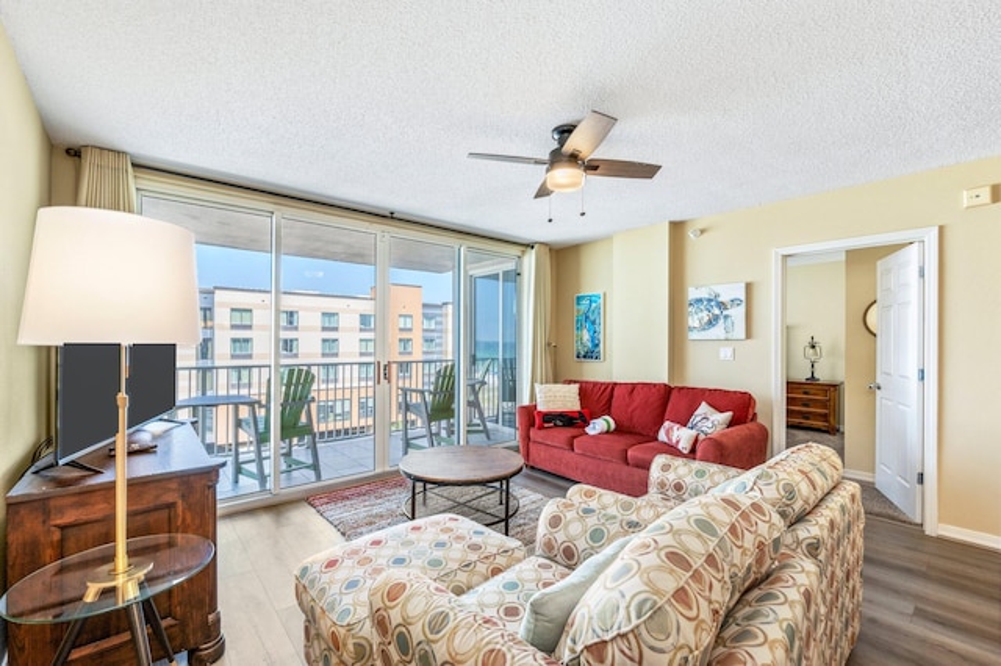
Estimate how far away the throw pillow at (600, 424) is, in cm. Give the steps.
Opposite edges: (584, 428), (615, 422)
True span ≈ 27.8 cm
Apparent span = √((615 − 584)² + (428 − 422)²) = 32 px
Focal length ≈ 440 px
Distance = focal length × true span ÷ apparent span = 440 × 27.8 ÷ 32 = 382.2 cm
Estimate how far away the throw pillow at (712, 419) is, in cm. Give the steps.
Opposite edges: (693, 412), (727, 427)
True span ≈ 28.8 cm
Apparent span = √((727 − 693)² + (427 − 412)²) = 37 px
Distance = focal length × true span ÷ apparent span = 440 × 28.8 ÷ 37 = 342.5 cm
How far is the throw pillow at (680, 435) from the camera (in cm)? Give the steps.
Opposite edges: (660, 427), (695, 445)
True span ≈ 30.2 cm
Apparent span = √((695 − 660)² + (445 − 427)²) = 39 px
Distance = focal length × true span ÷ apparent span = 440 × 30.2 ÷ 39 = 340.7 cm
